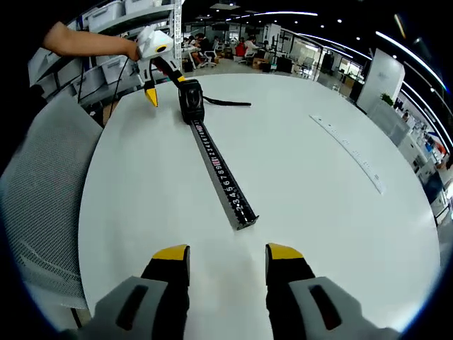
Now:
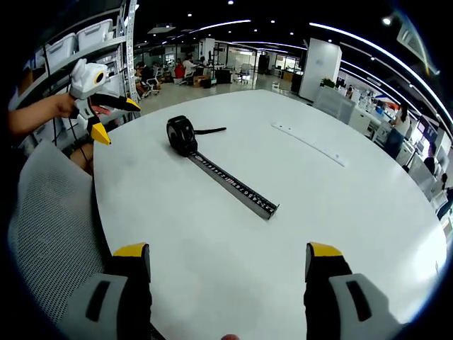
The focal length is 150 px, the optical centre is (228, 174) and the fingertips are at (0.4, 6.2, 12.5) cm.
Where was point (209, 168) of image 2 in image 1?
[202, 141]
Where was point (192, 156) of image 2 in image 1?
[194, 124]
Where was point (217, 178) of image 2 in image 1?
[204, 155]
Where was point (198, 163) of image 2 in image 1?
[195, 133]
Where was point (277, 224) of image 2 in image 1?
[248, 241]
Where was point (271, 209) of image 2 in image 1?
[247, 217]
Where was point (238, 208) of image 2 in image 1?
[213, 202]
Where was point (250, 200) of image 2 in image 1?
[226, 196]
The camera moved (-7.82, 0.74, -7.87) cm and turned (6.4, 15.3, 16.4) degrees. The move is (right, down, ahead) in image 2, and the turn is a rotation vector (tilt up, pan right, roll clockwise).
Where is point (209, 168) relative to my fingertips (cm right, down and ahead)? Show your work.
Same point in image 1: (202, 141)
Lens distortion: small
With the camera's turn undone = (202, 141) rotated by (-6.4, -15.3, -16.4) degrees = (152, 171)
Shift in x = 152 − 209 = -57 px
Pixels from centre = 152 − 228 = -76 px
Depth = (focal length × move right − pixels from centre × move ahead) ÷ shift = (150 × (-7.82) − (-76) × (-7.87)) ÷ (-57) = (-1173 − 598.12) ÷ (-57) = -1771.12 ÷ (-57) = 31.1 cm
Right of the camera ≈ -4.1 cm
Down from the camera ≈ -1.4 cm
Offset = (right, down, depth) − fingertips = (-4.1, -1.4, 31.1) − (0.4, 6.2, 12.5) = (-4.5, -7.6, 18.6) cm
If I closed now, would that point be between the fingertips? no
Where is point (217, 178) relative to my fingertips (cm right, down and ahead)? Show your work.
Same point in image 1: (204, 155)
Lens distortion: small
With the camera's turn undone = (204, 155) rotated by (-6.4, -15.3, -16.4) degrees = (158, 185)
Shift in x = 158 − 217 = -59 px
Pixels from centre = 158 − 228 = -70 px
Depth = (focal length × move right − pixels from centre × move ahead) ÷ shift = (150 × (-7.82) − (-70) × (-7.87)) ÷ (-59) = (-1173 − 550.9) ÷ (-59) = -1723.9 ÷ (-59) = 29.2 cm
Right of the camera = (x − centre x) × depth ÷ focal length = (217 − 228) × 29.2 ÷ 150 = -2.1 cm
Down from the camera = (y − centre y) × depth ÷ focal length = (178 − 174) × 29.2 ÷ 150 = 0.8 cm
Offset = (right, down, depth) − fingertips = (-2.1, 0.8, 29.2) − (0.4, 6.2, 12.5) = (-2.5, -5.4, 16.7) cm
If I closed now, would that point be between the fingertips? no
